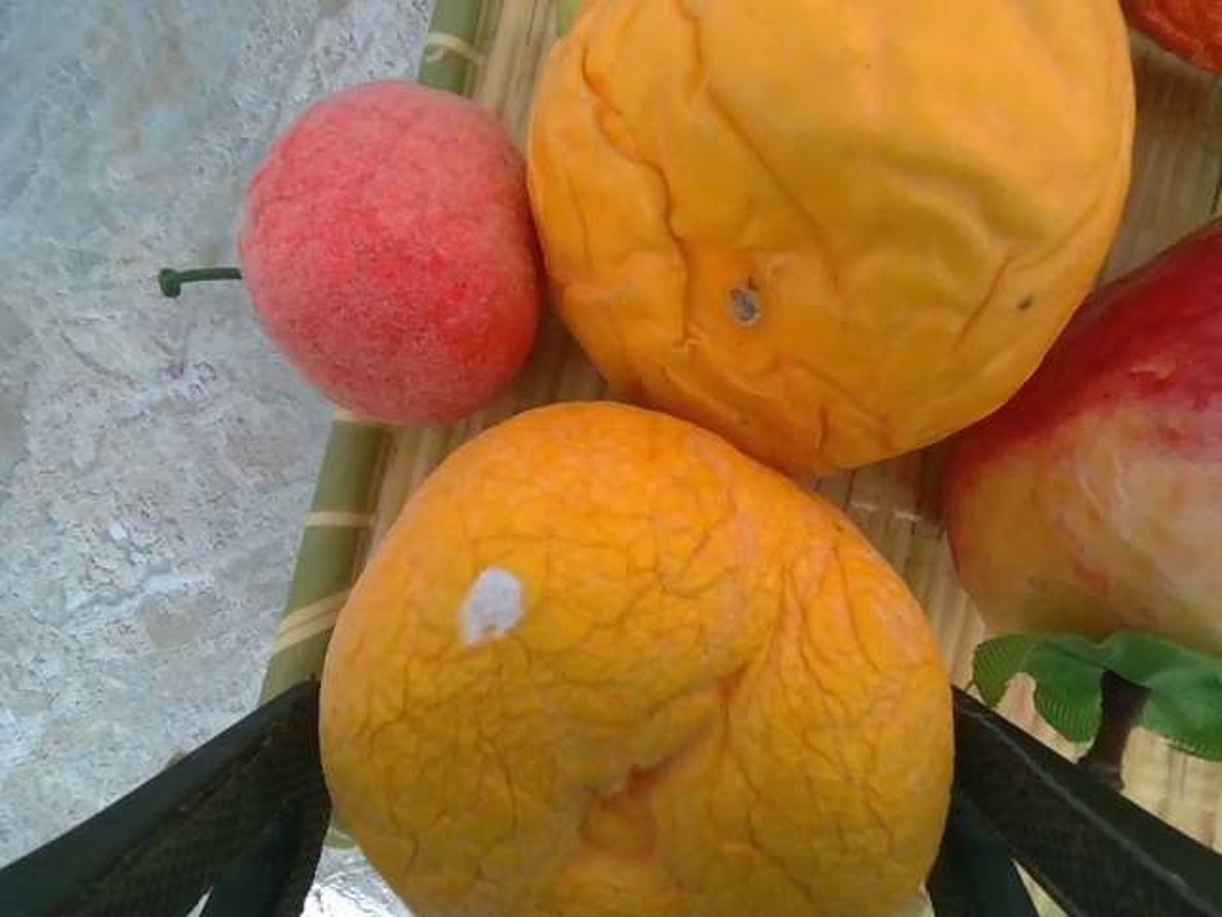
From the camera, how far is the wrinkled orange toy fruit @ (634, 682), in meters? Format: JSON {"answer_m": 0.065}
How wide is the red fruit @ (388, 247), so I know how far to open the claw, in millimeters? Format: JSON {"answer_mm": 34}
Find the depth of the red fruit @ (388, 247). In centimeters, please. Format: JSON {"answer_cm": 8.2}
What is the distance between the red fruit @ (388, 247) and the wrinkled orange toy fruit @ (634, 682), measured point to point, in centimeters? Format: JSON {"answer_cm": 5.3}
